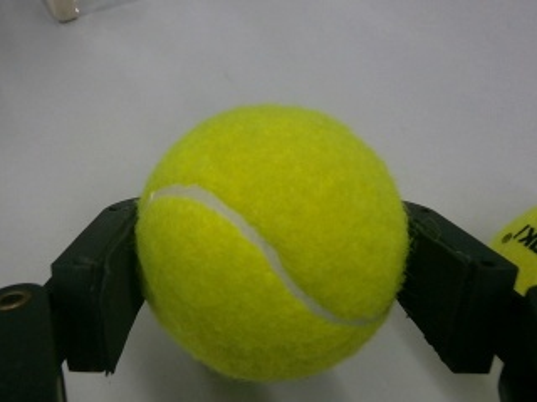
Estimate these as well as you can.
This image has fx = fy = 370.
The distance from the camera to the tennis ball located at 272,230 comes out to 6.4 centimeters.
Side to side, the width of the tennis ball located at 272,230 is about 5.5 centimeters.
